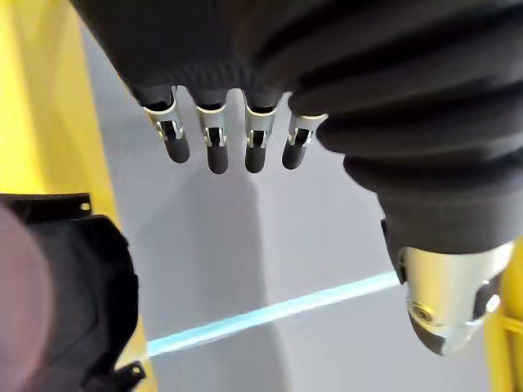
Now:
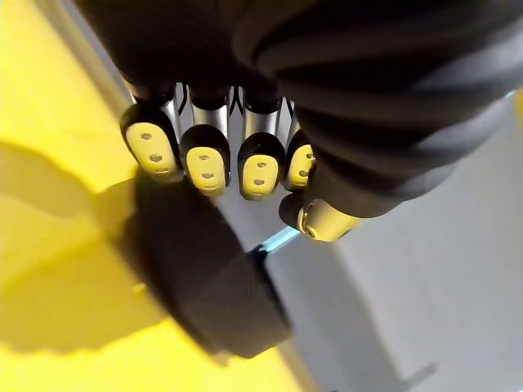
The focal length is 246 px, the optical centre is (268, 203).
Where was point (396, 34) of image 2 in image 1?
on the gripper
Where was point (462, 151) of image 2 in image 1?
on the gripper
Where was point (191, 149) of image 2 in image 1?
moved
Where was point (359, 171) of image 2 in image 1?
on the gripper
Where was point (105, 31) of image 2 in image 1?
on the gripper
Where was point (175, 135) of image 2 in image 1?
on the gripper
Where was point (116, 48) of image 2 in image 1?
on the gripper
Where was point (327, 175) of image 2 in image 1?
on the gripper
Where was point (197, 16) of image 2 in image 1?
on the gripper
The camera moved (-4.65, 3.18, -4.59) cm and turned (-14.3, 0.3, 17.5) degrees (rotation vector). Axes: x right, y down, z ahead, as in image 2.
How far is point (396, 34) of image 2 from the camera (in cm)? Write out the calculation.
In image 1: it moves with the camera, so can't triangulate
Depth: about 4.2 cm
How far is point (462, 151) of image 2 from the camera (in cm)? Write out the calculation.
In image 1: it moves with the camera, so can't triangulate
Depth: about 6.0 cm
